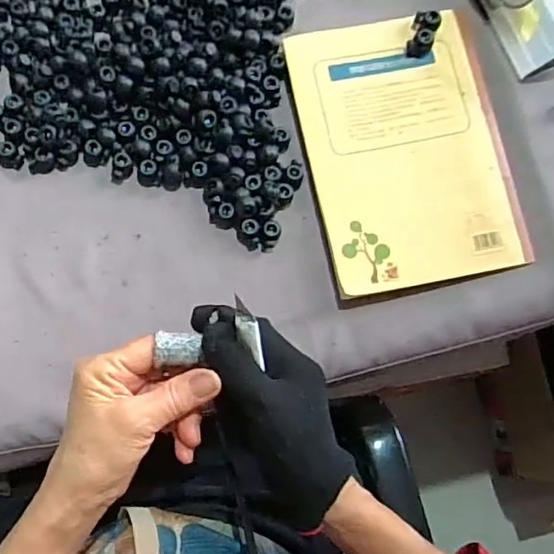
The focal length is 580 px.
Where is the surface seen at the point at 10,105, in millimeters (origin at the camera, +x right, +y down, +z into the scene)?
(-199, -126, 431)

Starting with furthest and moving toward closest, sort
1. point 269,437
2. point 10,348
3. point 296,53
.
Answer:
point 296,53 > point 10,348 > point 269,437

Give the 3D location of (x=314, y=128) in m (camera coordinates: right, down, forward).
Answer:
(0.025, -0.108, 0.462)

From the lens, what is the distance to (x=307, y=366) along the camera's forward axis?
0.34m

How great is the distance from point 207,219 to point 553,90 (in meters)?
0.28

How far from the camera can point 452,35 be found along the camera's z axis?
49.6 cm

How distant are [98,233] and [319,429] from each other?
0.713 feet

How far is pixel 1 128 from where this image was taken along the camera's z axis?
42.6 cm

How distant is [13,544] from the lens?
0.28 meters

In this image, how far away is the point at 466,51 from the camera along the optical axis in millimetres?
495

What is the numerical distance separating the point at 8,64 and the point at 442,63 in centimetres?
32.9

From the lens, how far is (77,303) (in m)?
0.40

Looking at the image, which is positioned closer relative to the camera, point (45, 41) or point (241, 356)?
point (241, 356)

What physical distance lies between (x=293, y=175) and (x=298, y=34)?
4.63 inches

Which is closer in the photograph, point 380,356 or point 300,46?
point 380,356

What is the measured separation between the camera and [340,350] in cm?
42.5

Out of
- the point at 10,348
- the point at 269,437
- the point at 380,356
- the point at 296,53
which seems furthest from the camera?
the point at 296,53

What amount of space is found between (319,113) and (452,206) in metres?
0.12

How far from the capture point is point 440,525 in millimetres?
1480

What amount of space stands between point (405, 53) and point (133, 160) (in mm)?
224

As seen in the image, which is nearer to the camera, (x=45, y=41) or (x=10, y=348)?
(x=10, y=348)

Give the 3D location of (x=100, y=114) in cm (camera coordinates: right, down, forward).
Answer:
(-13.2, -11.8, 43.6)

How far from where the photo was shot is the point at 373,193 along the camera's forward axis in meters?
0.45
